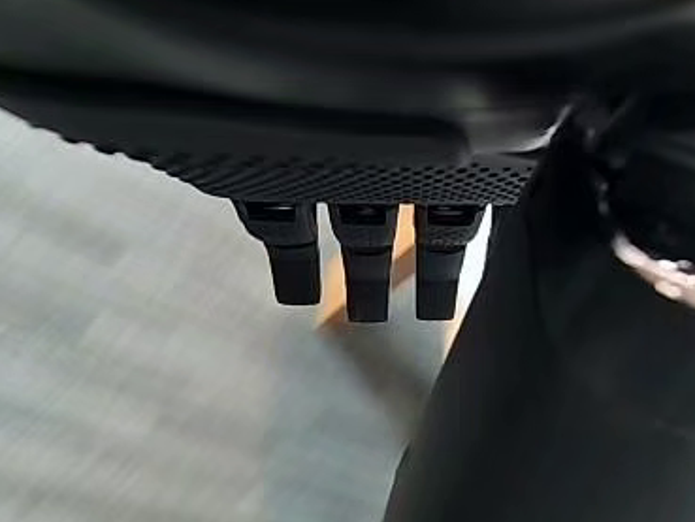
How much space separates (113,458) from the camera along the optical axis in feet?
2.109

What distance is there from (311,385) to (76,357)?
28.9cm

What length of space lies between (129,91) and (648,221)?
5.6 centimetres

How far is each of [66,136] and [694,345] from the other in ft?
0.239

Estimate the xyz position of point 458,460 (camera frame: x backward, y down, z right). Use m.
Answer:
(-0.065, 0.024, 0.013)

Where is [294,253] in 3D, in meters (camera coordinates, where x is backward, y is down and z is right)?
(-0.176, -0.002, -0.016)

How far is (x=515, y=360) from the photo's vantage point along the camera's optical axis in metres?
0.058

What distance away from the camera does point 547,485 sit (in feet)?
0.189

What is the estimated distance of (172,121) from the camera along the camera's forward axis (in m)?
0.069

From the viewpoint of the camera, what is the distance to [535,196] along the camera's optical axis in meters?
0.060

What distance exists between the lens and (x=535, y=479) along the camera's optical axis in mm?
58

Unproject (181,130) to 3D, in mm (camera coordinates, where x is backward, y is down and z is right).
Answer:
(-71, -15, -19)

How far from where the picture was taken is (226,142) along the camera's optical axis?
0.073 meters

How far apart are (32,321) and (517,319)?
27.69 inches

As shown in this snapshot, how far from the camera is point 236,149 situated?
7.5 centimetres

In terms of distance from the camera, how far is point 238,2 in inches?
2.01

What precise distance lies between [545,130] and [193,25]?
36mm
